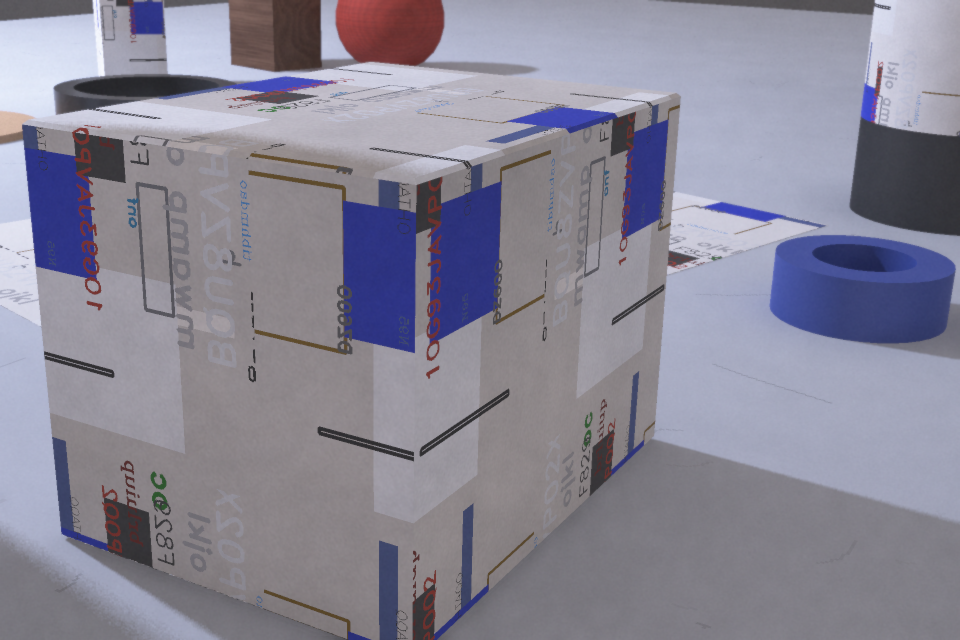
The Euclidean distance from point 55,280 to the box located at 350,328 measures 66 mm.
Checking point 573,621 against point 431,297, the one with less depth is point 431,297.
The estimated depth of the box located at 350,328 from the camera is 192 mm.
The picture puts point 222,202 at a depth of 198 mm.
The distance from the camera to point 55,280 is 223 mm.
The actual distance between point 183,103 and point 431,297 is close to 80 mm.
